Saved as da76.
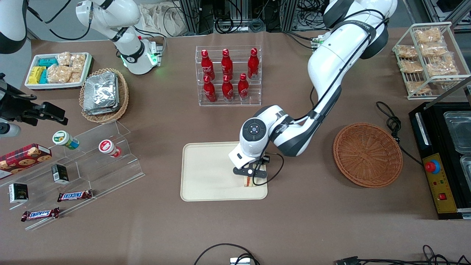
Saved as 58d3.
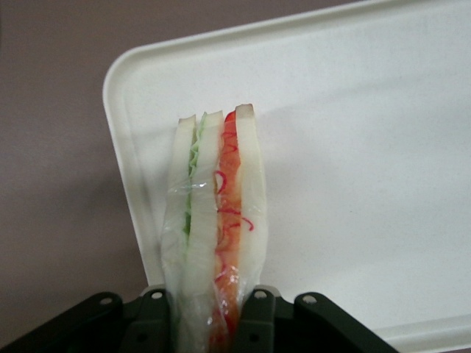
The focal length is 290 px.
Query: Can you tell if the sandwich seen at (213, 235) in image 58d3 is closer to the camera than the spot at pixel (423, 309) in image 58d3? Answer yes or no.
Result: yes
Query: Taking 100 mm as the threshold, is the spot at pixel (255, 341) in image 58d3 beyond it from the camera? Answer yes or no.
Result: no
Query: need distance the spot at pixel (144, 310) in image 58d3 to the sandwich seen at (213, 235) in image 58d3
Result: 37 mm
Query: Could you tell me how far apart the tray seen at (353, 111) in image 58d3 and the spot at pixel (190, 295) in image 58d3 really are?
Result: 172 mm
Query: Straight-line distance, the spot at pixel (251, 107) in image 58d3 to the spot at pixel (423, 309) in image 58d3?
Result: 215 mm
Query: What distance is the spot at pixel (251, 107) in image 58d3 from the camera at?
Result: 156 mm
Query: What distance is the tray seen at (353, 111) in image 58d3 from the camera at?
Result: 208 mm
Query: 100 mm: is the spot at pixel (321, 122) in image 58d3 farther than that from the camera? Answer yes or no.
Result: yes
